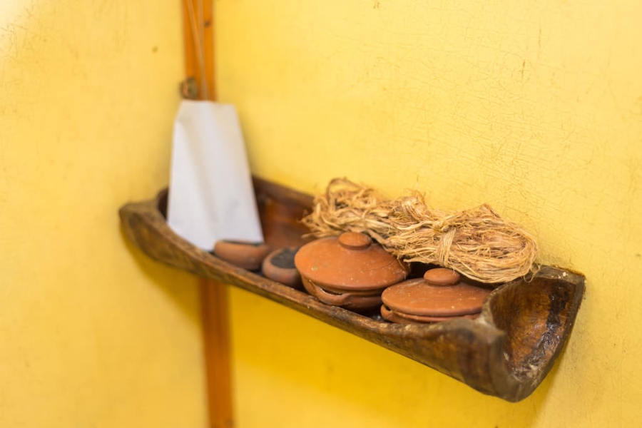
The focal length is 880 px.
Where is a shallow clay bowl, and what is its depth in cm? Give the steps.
Pixel: (242, 253)
Endpoints: (214, 249), (266, 255)
Size in pixels = √((266 − 214)² + (255 − 249)²) = 52 px
Physical size ≈ 6.3 cm
Depth = focal length × physical size / size in pixels = 880 × 6.3 / 52 = 106.6 cm
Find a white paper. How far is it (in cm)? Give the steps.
Pixel: (210, 177)
Endpoints: (200, 102), (213, 246)
Size in pixels = √((213 − 200)² + (246 − 102)²) = 145 px
Physical size ≈ 18.4 cm
Depth = focal length × physical size / size in pixels = 880 × 18.4 / 145 = 111.7 cm
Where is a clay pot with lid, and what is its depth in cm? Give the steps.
Pixel: (349, 270)
Endpoints: (294, 263), (404, 277)
Size in pixels = √((404 − 294)² + (277 − 263)²) = 111 px
Physical size ≈ 11.7 cm
Depth = focal length × physical size / size in pixels = 880 × 11.7 / 111 = 92.8 cm
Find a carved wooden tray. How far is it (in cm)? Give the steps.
Pixel: (441, 346)
Endpoints: (120, 214), (558, 353)
Size in pixels = √((558 − 120)² + (353 − 214)²) = 460 px
Physical size ≈ 46.1 cm
Depth = focal length × physical size / size in pixels = 880 × 46.1 / 460 = 88.2 cm
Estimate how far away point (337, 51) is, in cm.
101.2
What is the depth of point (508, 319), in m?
0.87
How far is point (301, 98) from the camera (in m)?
1.07
